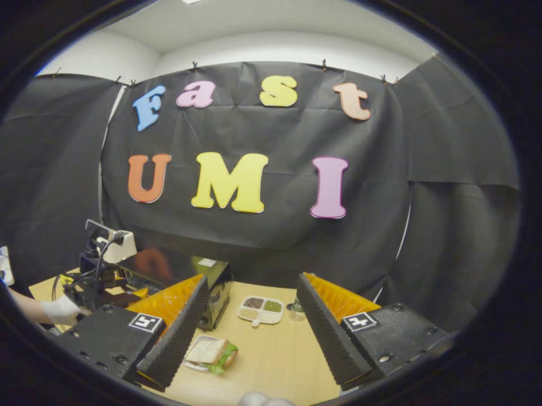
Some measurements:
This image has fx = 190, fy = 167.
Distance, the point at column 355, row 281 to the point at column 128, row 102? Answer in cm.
188.0 cm

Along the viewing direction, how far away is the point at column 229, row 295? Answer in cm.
60.1 cm

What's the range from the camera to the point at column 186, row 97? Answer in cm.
76.8 cm

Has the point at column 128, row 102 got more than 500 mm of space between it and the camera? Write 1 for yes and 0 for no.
1

